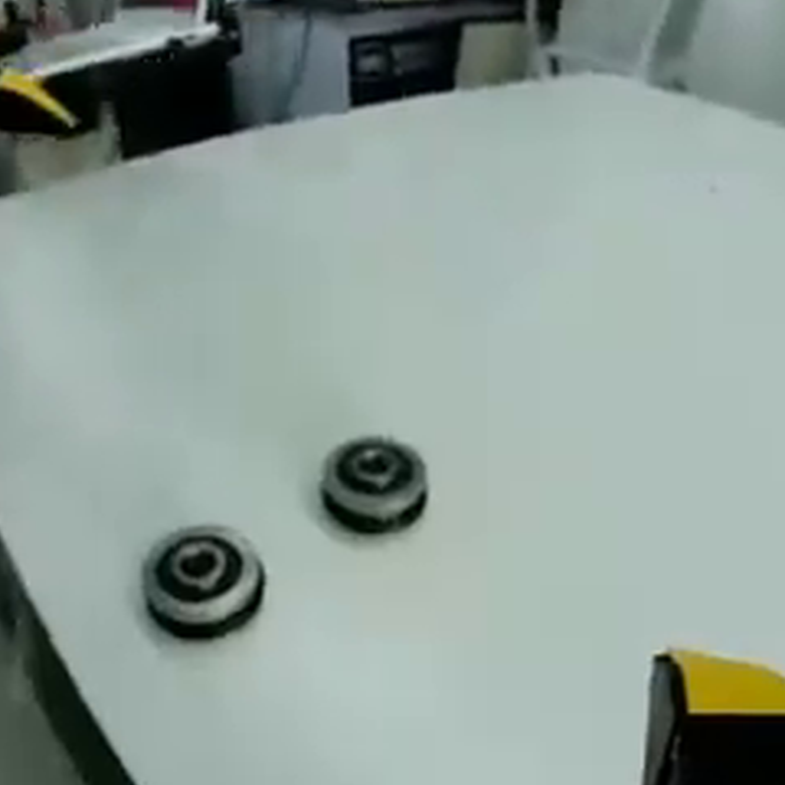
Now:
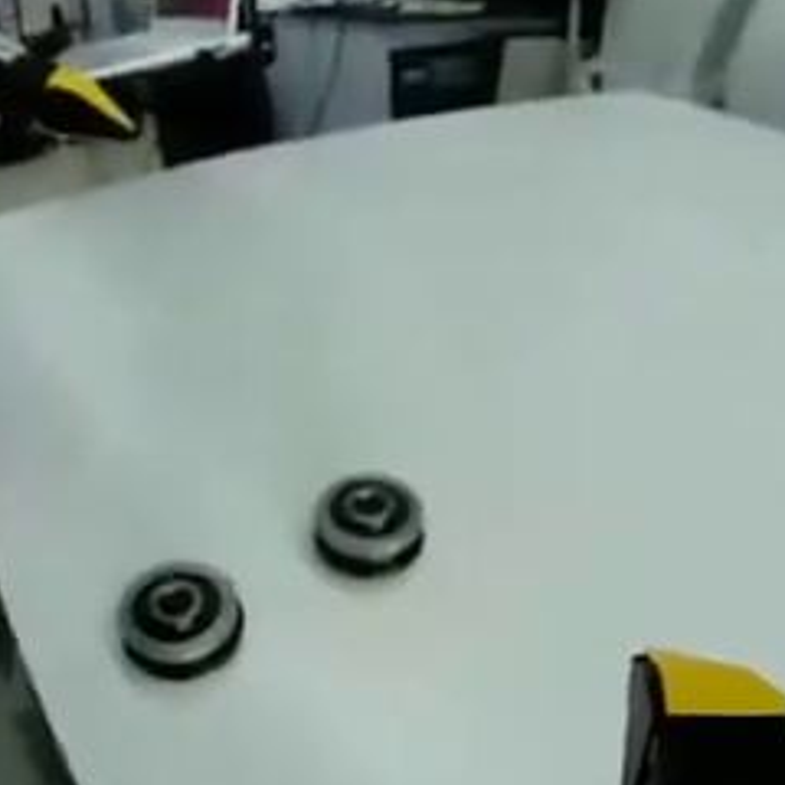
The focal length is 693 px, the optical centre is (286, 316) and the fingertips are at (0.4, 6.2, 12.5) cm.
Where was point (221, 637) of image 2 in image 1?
[244, 596]
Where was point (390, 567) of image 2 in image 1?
[397, 523]
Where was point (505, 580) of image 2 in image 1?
[508, 532]
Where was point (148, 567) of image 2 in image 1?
[169, 531]
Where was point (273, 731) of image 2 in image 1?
[298, 690]
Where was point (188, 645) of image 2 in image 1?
[212, 605]
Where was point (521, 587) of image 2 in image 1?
[524, 538]
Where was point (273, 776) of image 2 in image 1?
[307, 729]
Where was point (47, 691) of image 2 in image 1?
[72, 656]
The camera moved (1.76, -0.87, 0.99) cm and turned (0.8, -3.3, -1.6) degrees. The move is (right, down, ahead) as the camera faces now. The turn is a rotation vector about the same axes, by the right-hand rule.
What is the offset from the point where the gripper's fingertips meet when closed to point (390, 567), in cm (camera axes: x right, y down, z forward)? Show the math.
In image 1: (397, 523)
Lens distortion: small
Corrected for the turn = (397, 523) rotated by (-0.8, 3.3, 1.6) degrees = (433, 540)
Parallax in x = 433 − 390 = 43 px
Pixels from centre = 433 − 286 = 147 px
Depth = (focal length × move right − pixels from centre × move ahead) / parallax = (693 × 1.76 − 147 × 0.99) / 43 = (1219.68 − 145.53) / 43 = 1074.15 / 43 = 25.0 cm
Right of the camera ≈ 4.0 cm
Down from the camera ≈ 9.5 cm
From the fingertips = (right, down, depth) − fingertips = (4.0, 9.5, 25.0) − (0.4, 6.2, 12.5) = (3.6, 3.3, 12.5) cm
Between the fingers? no
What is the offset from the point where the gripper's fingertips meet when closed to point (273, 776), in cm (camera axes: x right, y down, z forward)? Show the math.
In image 1: (307, 729)
Lens distortion: noticeable, but triangulation still works here
Corrected for the turn = (307, 729) rotated by (-0.8, 3.3, 1.6) degrees = (336, 744)
Parallax in x = 336 − 273 = 63 px
Pixels from centre = 336 − 286 = 50 px
Depth = (focal length × move right − pixels from centre × move ahead) / parallax = (693 × 1.76 − 50 × 0.99) / 63 = (1219.68 − 49.5) / 63 = 1170.18 / 63 = 18.6 cm
Right of the camera ≈ -0.4 cm
Down from the camera ≈ 14.7 cm
From the fingertips = (right, down, depth) − fingertips = (-0.4, 14.7, 18.6) − (0.4, 6.2, 12.5) = (-0.8, 8.5, 6.1) cm
Between the fingers? no
